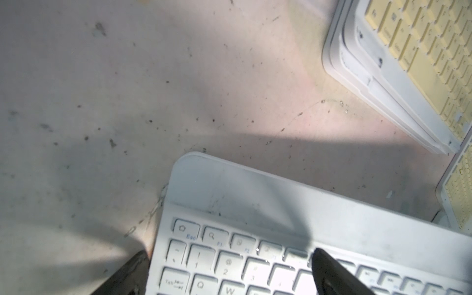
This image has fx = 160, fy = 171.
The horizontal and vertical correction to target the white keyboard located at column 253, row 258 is 0.013 meters to the right and 0.008 meters down.
